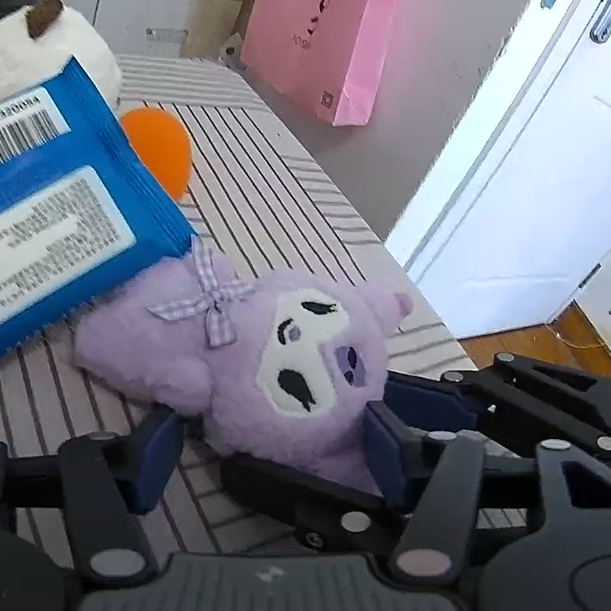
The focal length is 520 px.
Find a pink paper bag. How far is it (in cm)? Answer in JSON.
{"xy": [320, 22], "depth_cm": 79.7}
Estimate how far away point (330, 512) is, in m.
0.127
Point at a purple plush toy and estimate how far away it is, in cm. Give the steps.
Location: (282, 362)
Edges: (85, 314), (382, 391)
Apparent size = √((382 - 85)² + (391 - 314)²) = 307 px
True size ≈ 9.9 cm
Distance = focal length · true size / apparent size = 520 · 9.9 / 307 = 16.8 cm
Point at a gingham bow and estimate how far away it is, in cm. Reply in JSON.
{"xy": [215, 296], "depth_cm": 16.1}
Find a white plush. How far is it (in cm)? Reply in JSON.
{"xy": [13, 63], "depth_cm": 18.3}
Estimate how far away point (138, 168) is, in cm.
16.7
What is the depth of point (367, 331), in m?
0.174
